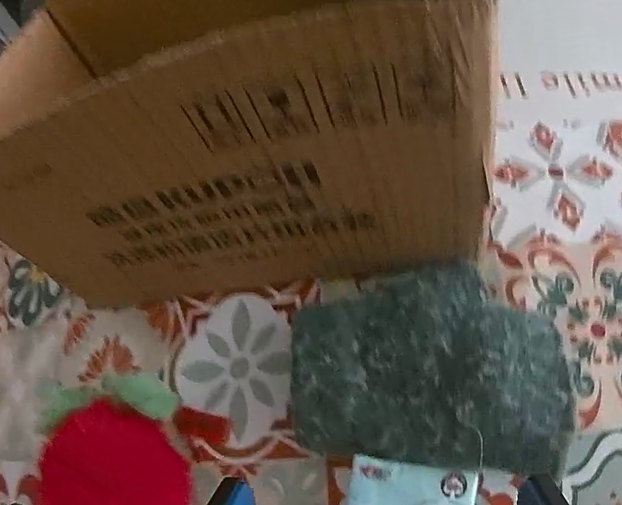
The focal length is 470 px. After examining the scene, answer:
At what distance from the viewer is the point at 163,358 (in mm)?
259

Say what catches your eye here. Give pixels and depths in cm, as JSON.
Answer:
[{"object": "open cardboard box", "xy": [255, 139], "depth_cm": 15.1}, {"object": "dark green fuzzy cloth", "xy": [431, 377], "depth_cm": 18.5}]

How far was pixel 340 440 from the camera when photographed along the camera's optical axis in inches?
7.35

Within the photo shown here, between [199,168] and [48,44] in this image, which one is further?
[48,44]

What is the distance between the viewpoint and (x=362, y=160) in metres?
0.16

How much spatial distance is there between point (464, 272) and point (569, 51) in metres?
0.22

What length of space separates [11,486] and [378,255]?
0.29 m

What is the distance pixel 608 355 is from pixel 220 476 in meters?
0.20

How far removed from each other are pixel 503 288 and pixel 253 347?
0.436 ft

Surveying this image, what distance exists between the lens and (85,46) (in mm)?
265

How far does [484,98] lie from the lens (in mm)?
131

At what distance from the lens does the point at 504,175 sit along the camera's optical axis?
0.26 metres

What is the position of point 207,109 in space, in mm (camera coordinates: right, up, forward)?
(-32, 45, 139)

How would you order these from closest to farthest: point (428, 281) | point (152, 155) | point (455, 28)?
1. point (455, 28)
2. point (152, 155)
3. point (428, 281)

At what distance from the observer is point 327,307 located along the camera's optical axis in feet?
0.71

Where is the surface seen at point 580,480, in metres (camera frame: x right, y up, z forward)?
(0.119, -0.097, 0.167)

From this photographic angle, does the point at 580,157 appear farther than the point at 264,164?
Yes

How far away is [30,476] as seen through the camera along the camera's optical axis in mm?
253
